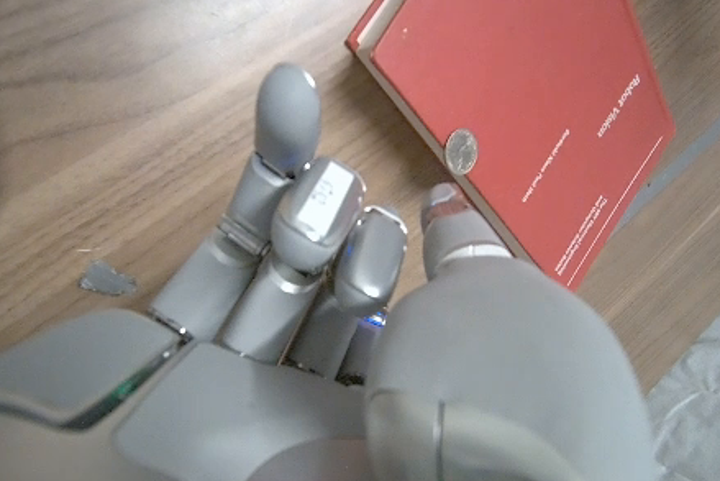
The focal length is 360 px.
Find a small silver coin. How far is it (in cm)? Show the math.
Location: (461, 148)
Edge pixels: (451, 133), (470, 171)
Size in pixels = √((470 − 451)² + (171 − 133)²) = 42 px
Physical size ≈ 2.4 cm
Depth = focal length × physical size ÷ size in pixels = 360 × 2.4 ÷ 42 = 20.6 cm
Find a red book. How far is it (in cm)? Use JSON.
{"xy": [533, 97], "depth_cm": 22.4}
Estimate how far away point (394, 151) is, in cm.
23.4
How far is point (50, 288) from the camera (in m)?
0.174
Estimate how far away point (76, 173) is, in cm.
16.7
